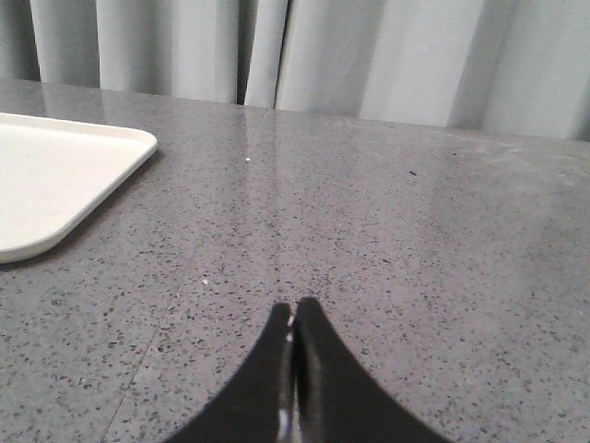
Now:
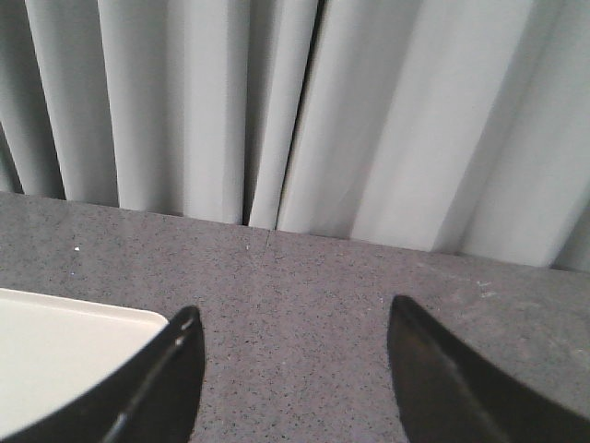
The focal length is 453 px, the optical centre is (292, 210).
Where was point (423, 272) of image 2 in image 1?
[440, 136]
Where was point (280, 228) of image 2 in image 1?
[279, 108]
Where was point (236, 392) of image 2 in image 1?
[235, 191]
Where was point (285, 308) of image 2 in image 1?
[288, 148]
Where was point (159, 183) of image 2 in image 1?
[145, 64]
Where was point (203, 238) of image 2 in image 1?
[193, 109]
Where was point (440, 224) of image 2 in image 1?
[454, 89]
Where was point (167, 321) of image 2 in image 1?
[151, 137]
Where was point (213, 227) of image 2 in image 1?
[204, 105]
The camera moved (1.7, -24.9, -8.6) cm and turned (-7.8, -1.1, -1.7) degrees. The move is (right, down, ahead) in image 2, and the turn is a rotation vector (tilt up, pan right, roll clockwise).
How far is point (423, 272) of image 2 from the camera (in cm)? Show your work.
Same point in image 1: (440, 136)
Lens distortion: small
Without the rotation = (440, 136) rotated by (7.8, 1.1, 1.7) degrees = (458, 75)
Shift in y = 75 - 272 = -197 px
Pixels from centre = 75 - 210 = -135 px
Depth = (focal length * move down - pixels from centre * move ahead) / shift = (453 * (-24.9) - (-135) * (-8.6)) / (-197) = (-11279.7 - 1161) / (-197) = -12440.7 / (-197) = 63.2 cm
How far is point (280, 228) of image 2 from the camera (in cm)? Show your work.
Same point in image 1: (279, 108)
Lens distortion: small
Without the rotation = (279, 108) rotated by (7.8, 1.1, 1.7) degrees = (291, 41)
Shift in y = 41 - 228 = -187 px
Pixels from centre = 41 - 210 = -169 px
Depth = (focal length * move down - pixels from centre * move ahead) / shift = (453 * (-24.9) - (-169) * (-8.6)) / (-187) = (-11279.7 - 1453.4) / (-187) = -12733.1 / (-187) = 68.1 cm
